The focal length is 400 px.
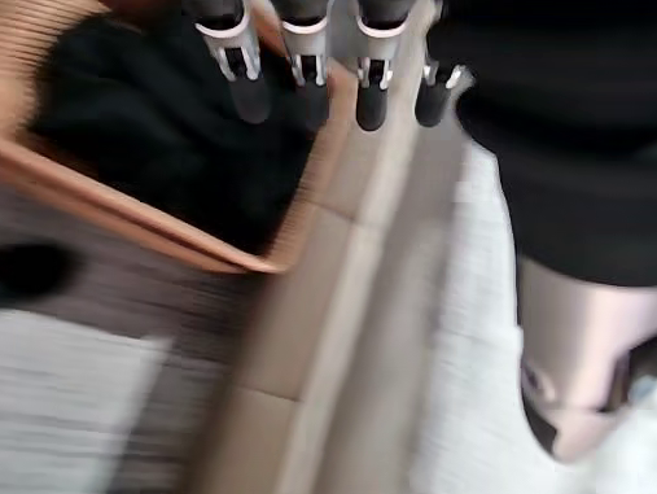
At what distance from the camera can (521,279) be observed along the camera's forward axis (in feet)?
0.31

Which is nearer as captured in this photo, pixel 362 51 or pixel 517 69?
pixel 517 69

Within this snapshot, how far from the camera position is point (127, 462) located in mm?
609

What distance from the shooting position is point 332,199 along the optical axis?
1.707 feet

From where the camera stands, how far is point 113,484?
597mm

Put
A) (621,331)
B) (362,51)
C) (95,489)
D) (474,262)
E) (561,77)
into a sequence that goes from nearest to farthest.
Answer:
(561,77)
(621,331)
(362,51)
(474,262)
(95,489)

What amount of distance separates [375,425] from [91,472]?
0.44m

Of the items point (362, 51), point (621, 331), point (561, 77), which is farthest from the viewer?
point (362, 51)

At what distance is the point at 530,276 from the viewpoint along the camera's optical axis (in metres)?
0.09

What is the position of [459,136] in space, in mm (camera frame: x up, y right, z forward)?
(145, 173, 517)

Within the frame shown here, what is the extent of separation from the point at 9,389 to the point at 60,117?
0.35 m

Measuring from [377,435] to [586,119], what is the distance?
1.310 ft

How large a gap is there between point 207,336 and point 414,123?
464mm

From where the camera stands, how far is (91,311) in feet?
1.95

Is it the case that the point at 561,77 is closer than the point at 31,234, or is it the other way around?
the point at 561,77

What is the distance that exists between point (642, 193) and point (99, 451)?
715 millimetres

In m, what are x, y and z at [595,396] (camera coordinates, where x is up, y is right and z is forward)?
(-0.051, 0.091, 0.131)

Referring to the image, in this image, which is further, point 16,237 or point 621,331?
point 16,237

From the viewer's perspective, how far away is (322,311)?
48.6cm

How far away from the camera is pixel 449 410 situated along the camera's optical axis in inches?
14.62

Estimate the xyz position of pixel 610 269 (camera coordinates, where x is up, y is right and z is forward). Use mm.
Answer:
(-4, 54, 73)

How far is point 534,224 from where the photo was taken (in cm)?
7.8

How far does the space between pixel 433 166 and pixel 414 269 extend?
14.9 centimetres
